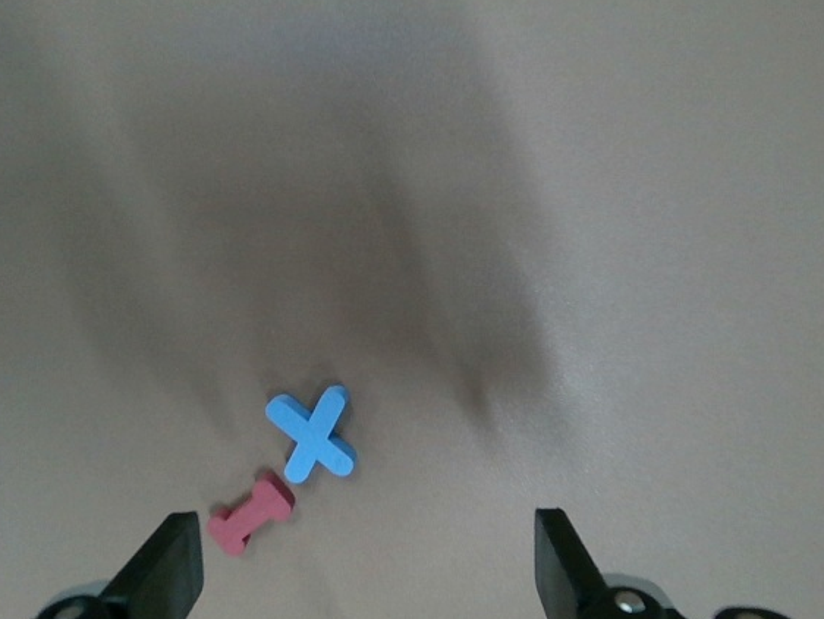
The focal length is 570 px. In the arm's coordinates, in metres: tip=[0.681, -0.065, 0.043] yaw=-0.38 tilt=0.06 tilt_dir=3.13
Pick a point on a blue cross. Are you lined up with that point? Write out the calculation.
Blue cross: pixel (307, 427)
Where the gripper would land: (382, 458)
Gap right in the picture ≈ -0.026 m
Gap up in the picture ≈ 0.013 m
Picture right, in the arm's axes = (cos(yaw), sin(yaw)) = (cos(-0.38), sin(-0.38)) = (0.929, -0.371)
Picture up, in the arm's axes = (-sin(yaw), cos(yaw)) = (0.371, 0.929)
Move = gap right × picture right + gap up × picture up = -0.026 × (0.929, -0.371) + 0.013 × (0.371, 0.929) = (-0.019, 0.022) m
Goal = tip + move = (0.681, -0.065) + (-0.019, 0.022) = (0.662, -0.043) m
Distance to move = √((-0.019)² + 0.022²) = 0.029 m
Lined up (within 0.02 m)? 0.029 ≥ 0.02, so no
